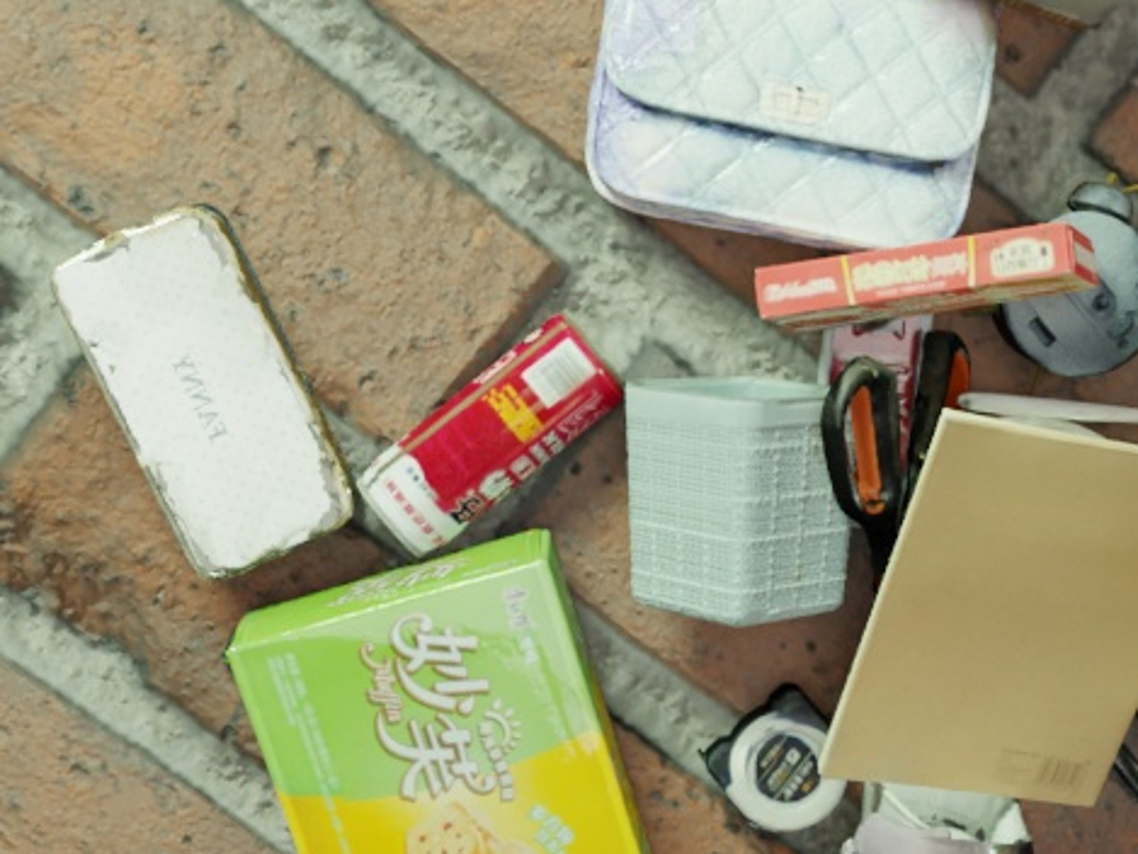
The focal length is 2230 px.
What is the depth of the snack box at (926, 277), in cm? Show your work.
Opposite edges: (756, 304), (1094, 253)
True size across the line of sight ~ 16.4 cm
Size in pixels = sqrt((1094 - 756)**2 + (304 - 253)**2) = 342 px
Distance = focal length * true size / size in pixels = 2230 * 16.4 / 342 = 106.9 cm
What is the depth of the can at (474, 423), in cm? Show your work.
Opposite edges: (372, 531), (594, 348)
True size across the line of sight ~ 14.1 cm
Size in pixels = sqrt((594 - 372)**2 + (531 - 348)**2) = 288 px
Distance = focal length * true size / size in pixels = 2230 * 14.1 / 288 = 109.2 cm
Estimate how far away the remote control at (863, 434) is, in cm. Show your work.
Opposite edges: (902, 318), (870, 536)
True size across the line of sight ~ 11.3 cm
Size in pixels = sqrt((902 - 870)**2 + (536 - 318)**2) = 220 px
Distance = focal length * true size / size in pixels = 2230 * 11.3 / 220 = 114.5 cm
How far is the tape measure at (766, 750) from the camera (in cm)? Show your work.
Opposite edges: (742, 716), (826, 819)
True size across the line of sight ~ 6.8 cm
Size in pixels = sqrt((826 - 742)**2 + (819 - 716)**2) = 133 px
Distance = focal length * true size / size in pixels = 2230 * 6.8 / 133 = 114.0 cm
